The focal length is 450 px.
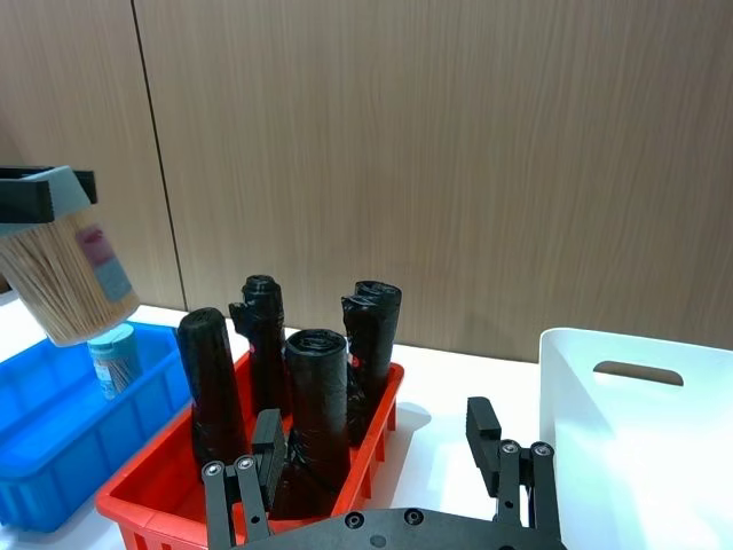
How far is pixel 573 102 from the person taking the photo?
47.8cm

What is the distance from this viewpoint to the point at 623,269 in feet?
1.730

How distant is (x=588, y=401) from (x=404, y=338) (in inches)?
10.32

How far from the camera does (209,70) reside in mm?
599

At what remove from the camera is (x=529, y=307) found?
58.3cm

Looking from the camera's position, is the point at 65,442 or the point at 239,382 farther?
the point at 239,382

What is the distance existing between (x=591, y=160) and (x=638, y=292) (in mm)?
169

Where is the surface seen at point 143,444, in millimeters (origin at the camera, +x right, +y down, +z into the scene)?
(-229, 175, 464)

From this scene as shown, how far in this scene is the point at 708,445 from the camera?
428 mm

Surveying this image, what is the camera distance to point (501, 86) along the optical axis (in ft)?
1.624

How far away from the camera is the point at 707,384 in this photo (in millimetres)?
419

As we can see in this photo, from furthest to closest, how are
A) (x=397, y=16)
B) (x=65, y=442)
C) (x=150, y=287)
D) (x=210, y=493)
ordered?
(x=150, y=287) → (x=397, y=16) → (x=65, y=442) → (x=210, y=493)

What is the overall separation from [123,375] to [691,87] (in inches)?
26.65

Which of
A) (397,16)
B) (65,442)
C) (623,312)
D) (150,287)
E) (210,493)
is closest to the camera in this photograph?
(210,493)

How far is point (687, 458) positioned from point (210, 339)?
0.460m

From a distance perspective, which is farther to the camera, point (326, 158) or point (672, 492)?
point (326, 158)

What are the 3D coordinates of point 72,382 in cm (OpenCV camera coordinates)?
(-36.4, 13.3, 55.7)

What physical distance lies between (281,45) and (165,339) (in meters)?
0.391

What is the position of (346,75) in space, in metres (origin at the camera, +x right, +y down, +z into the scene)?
(-0.022, -0.243, 0.545)

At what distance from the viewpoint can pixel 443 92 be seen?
1.695 feet

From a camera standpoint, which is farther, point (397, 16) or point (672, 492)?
point (397, 16)

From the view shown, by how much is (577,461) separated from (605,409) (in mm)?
63

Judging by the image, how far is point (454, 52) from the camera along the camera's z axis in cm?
49.7
